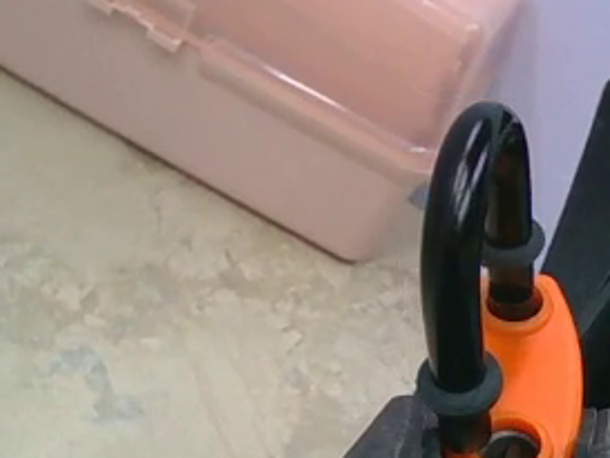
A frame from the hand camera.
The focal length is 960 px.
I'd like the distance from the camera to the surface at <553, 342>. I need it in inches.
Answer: 5.3 in
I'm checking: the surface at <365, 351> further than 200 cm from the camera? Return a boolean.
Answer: false
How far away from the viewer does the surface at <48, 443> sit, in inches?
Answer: 20.6 in
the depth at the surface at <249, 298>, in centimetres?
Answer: 66.2 cm
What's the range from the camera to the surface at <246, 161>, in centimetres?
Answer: 69.8 cm
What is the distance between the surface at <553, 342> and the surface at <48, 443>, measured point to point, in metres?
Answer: 0.428 m
